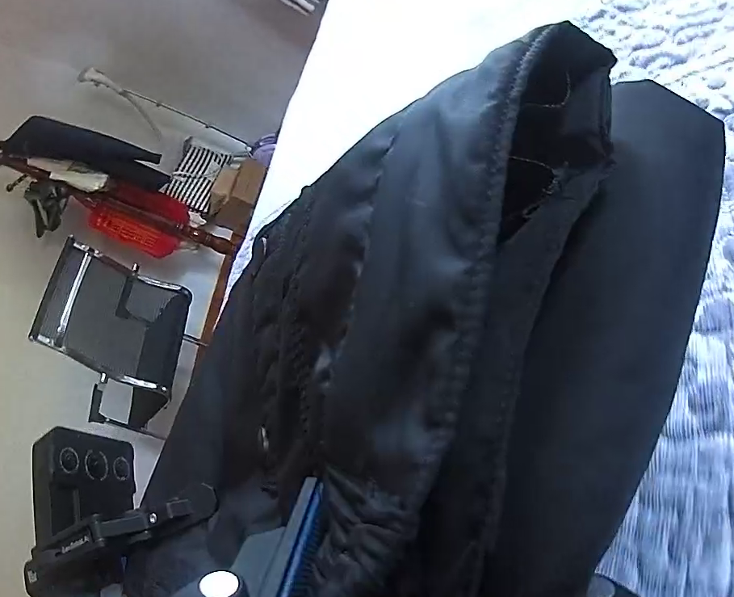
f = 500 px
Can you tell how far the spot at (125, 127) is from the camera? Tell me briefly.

Approximately 2.32 m.

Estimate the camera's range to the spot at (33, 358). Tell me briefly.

Approximately 1.93 m.

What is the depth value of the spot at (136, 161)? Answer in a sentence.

The camera is 1.91 m from the spot at (136, 161).

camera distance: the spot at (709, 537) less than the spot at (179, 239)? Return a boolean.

True

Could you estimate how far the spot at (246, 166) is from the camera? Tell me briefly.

2.52 m from the camera.

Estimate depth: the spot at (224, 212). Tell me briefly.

Around 2.45 m.

